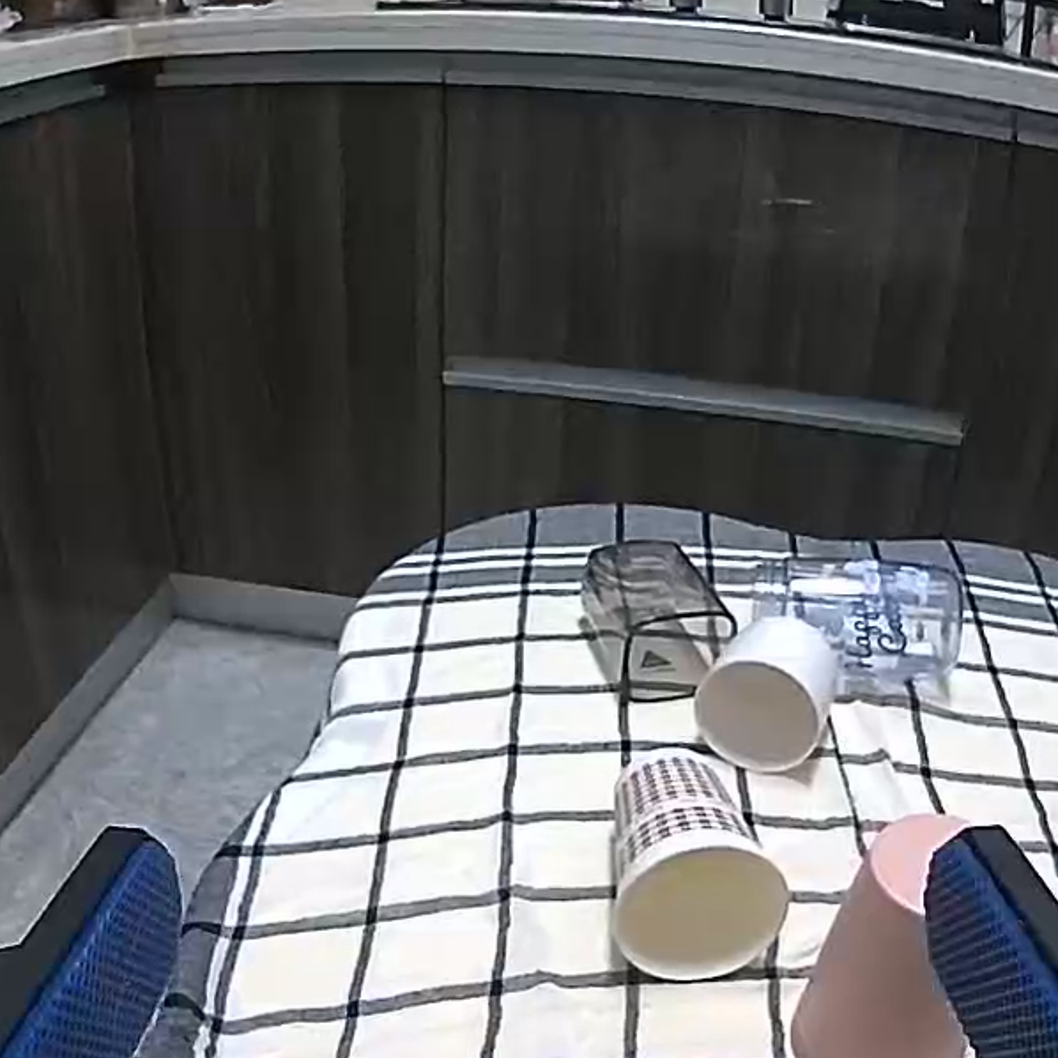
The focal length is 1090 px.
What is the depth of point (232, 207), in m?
1.174
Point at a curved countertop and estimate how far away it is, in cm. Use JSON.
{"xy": [282, 34], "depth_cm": 104.8}
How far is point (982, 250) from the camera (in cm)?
105.3
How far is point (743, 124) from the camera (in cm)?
103.9
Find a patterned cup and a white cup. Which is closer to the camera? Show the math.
Patterned cup: pixel (689, 860), depth ≈ 41.6 cm
White cup: pixel (765, 687), depth ≈ 54.3 cm
Comparison: 41.6 < 54.3
Answer: patterned cup
